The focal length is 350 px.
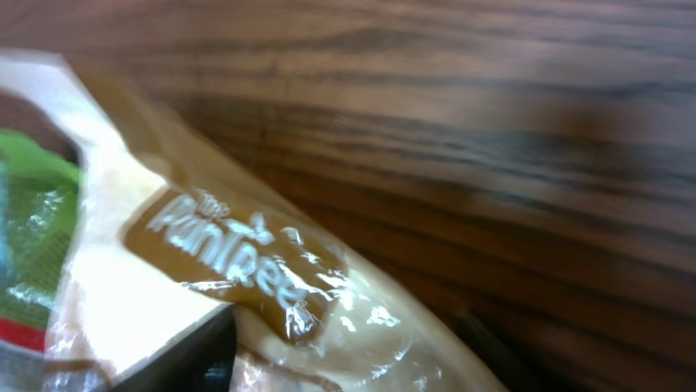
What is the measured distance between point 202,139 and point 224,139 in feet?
0.043

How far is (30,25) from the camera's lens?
0.227 m

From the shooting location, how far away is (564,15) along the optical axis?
0.082 metres

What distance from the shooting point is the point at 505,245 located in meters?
0.092

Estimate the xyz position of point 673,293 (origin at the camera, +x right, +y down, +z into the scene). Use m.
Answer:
(0.071, 0.021, 0.075)

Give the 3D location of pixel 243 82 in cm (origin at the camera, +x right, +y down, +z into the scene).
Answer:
(-3.9, -4.3, 13.5)

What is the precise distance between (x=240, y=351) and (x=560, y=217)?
0.088 m

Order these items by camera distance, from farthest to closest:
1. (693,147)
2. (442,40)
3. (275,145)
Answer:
(275,145), (442,40), (693,147)

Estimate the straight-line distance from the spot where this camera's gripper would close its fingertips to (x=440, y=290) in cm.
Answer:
2.9

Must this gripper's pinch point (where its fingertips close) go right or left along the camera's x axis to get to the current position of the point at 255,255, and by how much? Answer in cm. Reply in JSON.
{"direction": "left", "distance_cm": 2.3}

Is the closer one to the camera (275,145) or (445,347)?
(445,347)

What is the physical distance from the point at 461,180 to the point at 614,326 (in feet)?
0.159

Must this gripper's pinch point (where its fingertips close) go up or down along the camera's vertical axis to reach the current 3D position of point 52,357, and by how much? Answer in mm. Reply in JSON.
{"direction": "down", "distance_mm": 19}

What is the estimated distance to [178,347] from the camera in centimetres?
6.9

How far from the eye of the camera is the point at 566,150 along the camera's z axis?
84 mm

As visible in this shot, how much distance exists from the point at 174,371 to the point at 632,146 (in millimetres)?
104

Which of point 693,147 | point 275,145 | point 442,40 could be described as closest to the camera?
point 693,147

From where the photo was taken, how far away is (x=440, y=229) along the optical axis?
0.328 ft

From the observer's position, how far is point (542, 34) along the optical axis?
0.085m

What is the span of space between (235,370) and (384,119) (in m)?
0.083

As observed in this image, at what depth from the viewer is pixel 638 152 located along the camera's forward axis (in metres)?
0.077

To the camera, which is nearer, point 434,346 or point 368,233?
point 434,346

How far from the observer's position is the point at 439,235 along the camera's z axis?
10.0cm

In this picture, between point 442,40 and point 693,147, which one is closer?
point 693,147

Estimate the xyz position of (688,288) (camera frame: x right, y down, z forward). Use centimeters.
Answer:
(7.3, 2.0, 7.4)

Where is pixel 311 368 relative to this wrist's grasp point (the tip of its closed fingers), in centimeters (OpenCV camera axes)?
(-0.8, 0.9, -0.6)

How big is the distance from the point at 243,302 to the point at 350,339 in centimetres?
2.9
